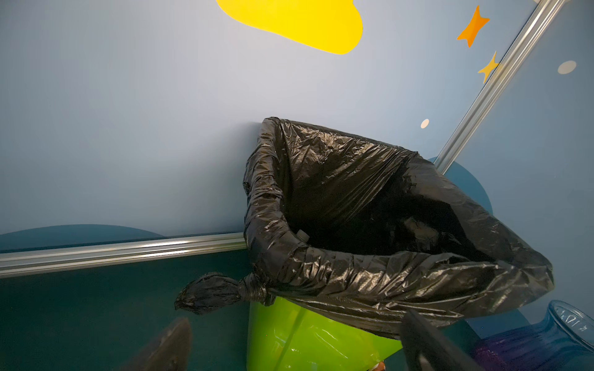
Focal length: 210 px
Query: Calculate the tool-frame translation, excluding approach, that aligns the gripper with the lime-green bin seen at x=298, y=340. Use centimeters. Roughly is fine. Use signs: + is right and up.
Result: (1, -18)
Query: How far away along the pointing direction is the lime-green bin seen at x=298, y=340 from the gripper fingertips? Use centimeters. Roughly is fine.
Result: 10
